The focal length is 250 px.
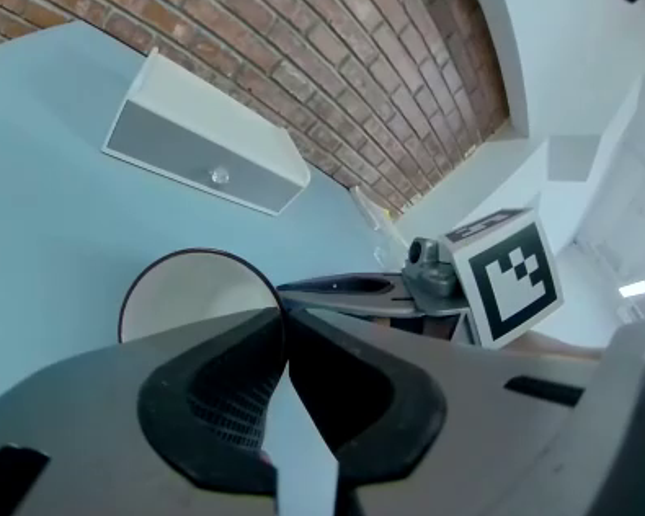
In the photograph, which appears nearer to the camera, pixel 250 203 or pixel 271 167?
pixel 271 167

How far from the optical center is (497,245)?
12.7 centimetres

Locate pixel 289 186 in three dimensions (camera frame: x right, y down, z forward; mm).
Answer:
(-41, -91, 308)

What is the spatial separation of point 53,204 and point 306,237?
0.326 meters

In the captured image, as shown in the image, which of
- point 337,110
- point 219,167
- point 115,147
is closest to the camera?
point 115,147

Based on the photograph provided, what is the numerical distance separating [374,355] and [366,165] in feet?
2.529

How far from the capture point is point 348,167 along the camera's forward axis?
0.742 meters

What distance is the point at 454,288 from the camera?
0.151 meters

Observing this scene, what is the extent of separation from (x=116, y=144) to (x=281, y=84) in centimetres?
42.7

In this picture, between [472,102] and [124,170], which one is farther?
[472,102]

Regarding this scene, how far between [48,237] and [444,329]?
0.838ft

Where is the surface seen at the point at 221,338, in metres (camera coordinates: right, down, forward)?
(-0.034, 0.030, 0.083)

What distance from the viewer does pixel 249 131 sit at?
0.268m

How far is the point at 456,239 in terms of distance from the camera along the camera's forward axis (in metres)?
0.159

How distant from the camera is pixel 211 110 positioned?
0.222 metres

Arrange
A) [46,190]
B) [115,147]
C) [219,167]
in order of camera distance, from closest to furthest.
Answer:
[46,190] → [115,147] → [219,167]

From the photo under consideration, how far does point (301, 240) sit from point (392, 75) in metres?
0.517

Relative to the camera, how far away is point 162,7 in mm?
233

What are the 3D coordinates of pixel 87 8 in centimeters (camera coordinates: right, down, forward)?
(-41.6, -42.7, 16.5)

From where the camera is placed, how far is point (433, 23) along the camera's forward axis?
43.6 cm

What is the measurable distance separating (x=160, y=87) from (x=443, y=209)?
1035mm

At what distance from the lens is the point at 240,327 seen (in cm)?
9.5

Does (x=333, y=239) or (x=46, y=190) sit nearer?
(x=46, y=190)
